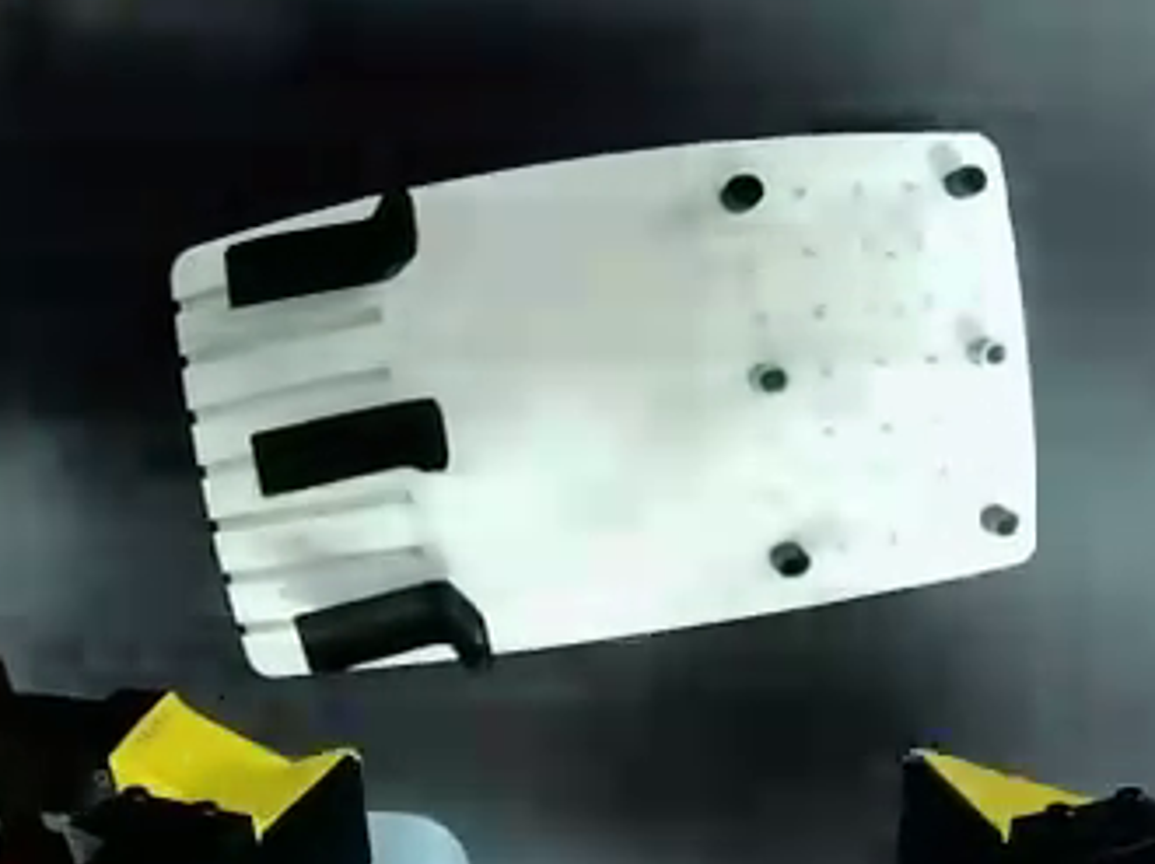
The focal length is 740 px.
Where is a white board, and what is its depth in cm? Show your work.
Position in the image: (687, 390)
Opposite edges: (578, 163), (645, 631)
Span in pixels = √((645 - 578)² + (631 - 163)²) = 473 px
Real span ≈ 15.7 cm
Depth = focal length × real span / span in pixels = 740 × 15.7 / 473 = 24.6 cm
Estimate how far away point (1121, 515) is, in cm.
26.3
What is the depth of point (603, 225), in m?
0.223
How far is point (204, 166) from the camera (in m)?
0.212
